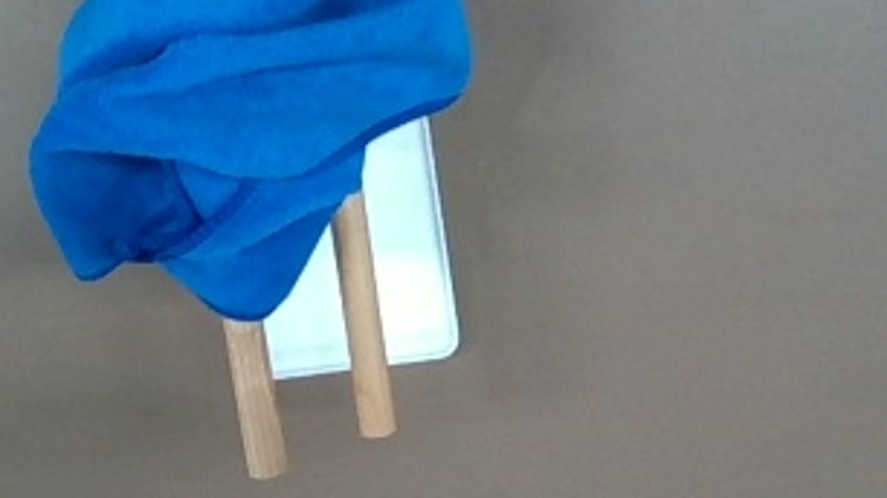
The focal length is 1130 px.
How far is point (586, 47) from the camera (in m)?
0.521
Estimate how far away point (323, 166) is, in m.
0.392
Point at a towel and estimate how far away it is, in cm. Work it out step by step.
Pixel: (253, 36)
Edges: (60, 46), (375, 137)
Span in pixels = sqrt((375 - 60)**2 + (137 - 46)**2) = 328 px
Physical span ~ 11.3 cm
Distance = focal length * physical span / span in pixels = 1130 * 11.3 / 328 = 38.9 cm
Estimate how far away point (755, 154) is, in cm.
52.6
